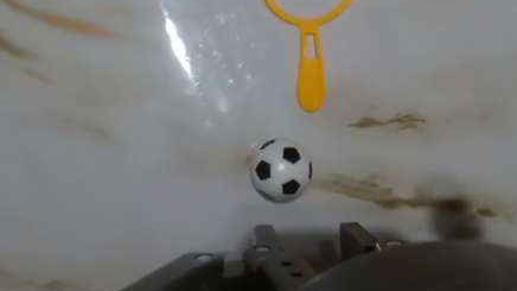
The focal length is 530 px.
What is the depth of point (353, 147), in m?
0.33
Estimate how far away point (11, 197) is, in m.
0.33
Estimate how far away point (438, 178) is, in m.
0.33
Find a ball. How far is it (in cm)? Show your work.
Location: (281, 170)
Edge pixels: (253, 156), (308, 184)
Apparent span = √((308 - 253)² + (184 - 156)²) = 62 px
Physical span ≈ 3.6 cm
Distance = focal length · physical span / apparent span = 530 · 3.6 / 62 = 30.8 cm
